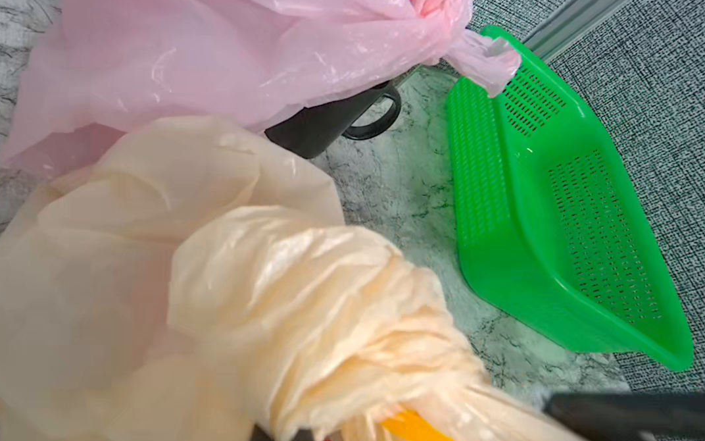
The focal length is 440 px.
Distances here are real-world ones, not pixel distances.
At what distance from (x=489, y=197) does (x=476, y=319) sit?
11.2 cm

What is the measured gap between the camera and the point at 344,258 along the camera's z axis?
0.098 meters

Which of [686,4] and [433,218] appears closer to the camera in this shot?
[433,218]

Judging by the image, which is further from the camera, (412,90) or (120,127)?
(412,90)

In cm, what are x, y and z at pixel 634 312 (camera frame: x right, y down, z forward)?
(29.7, 8.9, 55.7)

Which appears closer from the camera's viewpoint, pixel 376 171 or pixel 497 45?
pixel 497 45

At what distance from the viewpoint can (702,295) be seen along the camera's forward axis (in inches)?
25.12

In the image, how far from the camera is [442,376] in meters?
0.102

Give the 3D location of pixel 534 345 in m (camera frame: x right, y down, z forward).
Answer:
(0.182, 0.119, 0.517)

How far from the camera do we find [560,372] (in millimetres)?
528

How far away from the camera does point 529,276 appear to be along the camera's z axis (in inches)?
16.13

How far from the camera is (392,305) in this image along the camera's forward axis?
0.099m

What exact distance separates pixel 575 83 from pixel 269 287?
754 millimetres

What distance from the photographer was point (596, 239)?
624 mm

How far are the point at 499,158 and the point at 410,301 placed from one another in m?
0.389

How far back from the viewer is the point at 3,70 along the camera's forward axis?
0.245 metres

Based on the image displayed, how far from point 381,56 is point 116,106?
0.138 meters

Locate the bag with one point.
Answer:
[106,289]
